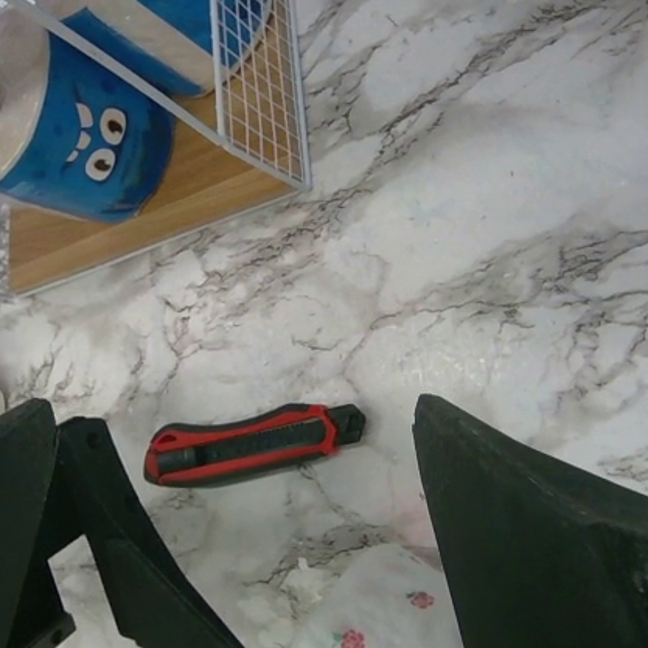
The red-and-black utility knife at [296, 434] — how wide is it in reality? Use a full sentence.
In reality, the red-and-black utility knife at [296, 434] is 31 millimetres wide.
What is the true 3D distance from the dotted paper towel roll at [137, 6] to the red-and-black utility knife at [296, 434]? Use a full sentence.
Measured in 3D, the distance from the dotted paper towel roll at [137, 6] to the red-and-black utility knife at [296, 434] is 244 millimetres.
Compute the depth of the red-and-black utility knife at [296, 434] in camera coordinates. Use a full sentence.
Looking through the camera, the red-and-black utility knife at [296, 434] is about 331 millimetres away.
